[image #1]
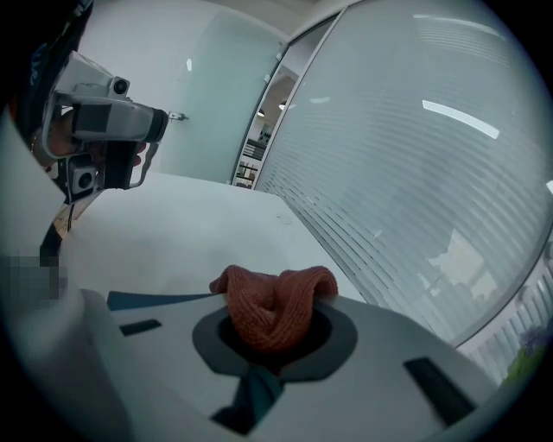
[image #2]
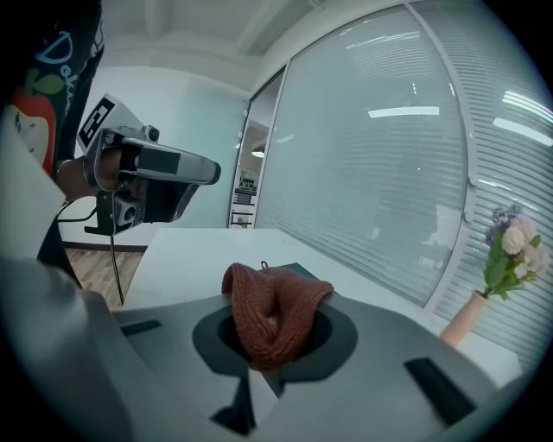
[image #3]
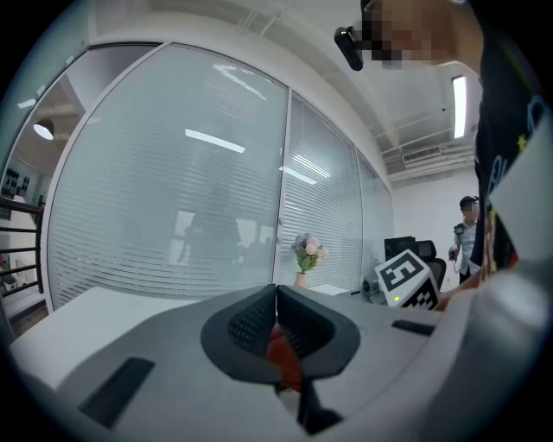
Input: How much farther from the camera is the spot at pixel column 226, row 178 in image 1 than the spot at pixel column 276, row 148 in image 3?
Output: 0.947 meters
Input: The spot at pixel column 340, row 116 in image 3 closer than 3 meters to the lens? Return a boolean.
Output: true
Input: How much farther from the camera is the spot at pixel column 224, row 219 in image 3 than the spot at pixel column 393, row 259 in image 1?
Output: 0.295 meters
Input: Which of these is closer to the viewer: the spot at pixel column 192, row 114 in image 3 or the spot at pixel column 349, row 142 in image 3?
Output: the spot at pixel column 192, row 114 in image 3
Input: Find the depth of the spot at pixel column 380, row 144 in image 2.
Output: 0.352 meters
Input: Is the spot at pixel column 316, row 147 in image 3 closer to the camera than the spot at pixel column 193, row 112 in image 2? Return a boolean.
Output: true
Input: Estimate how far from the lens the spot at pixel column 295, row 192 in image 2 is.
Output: 0.720 meters
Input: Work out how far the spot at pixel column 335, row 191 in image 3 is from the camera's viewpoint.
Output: 1.008 meters
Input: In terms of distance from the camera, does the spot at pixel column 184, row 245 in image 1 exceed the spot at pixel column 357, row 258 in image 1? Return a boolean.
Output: false
